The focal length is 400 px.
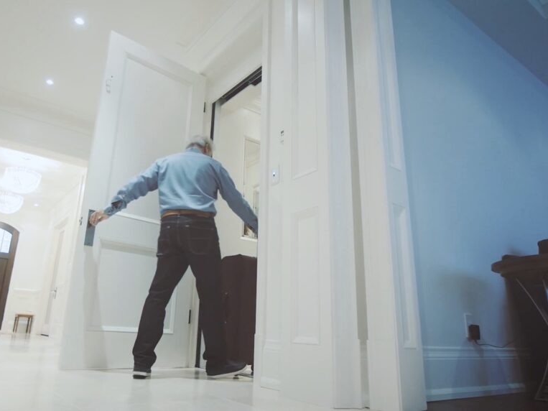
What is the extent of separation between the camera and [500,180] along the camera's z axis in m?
2.72

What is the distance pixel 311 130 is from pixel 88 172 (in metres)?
1.52

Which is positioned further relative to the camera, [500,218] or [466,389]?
[500,218]

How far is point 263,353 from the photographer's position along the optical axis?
186 cm

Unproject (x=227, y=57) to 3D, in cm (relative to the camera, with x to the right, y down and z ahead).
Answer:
(-38, -119, 320)

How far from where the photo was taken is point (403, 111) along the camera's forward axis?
214 cm

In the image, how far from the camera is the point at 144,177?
2.30m

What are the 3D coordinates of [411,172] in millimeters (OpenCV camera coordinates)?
(673, -161, 2047)

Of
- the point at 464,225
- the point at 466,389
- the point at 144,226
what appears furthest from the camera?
the point at 144,226

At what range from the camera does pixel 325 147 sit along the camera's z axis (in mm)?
1667

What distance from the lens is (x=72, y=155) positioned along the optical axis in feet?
16.0

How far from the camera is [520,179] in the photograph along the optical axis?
293 centimetres

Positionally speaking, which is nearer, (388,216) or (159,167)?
(388,216)

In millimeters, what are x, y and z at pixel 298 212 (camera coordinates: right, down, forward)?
(100, 29, 1720)

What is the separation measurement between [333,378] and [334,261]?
0.40 meters

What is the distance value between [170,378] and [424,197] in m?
1.58

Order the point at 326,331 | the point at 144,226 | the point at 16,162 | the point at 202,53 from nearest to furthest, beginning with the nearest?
1. the point at 326,331
2. the point at 144,226
3. the point at 202,53
4. the point at 16,162

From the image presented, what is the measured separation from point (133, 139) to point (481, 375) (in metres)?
2.49

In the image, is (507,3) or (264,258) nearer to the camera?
(264,258)

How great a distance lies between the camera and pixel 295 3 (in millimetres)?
2120

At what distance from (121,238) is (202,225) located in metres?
0.70

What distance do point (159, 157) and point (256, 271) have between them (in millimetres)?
1119

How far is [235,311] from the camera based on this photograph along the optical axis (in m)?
2.50
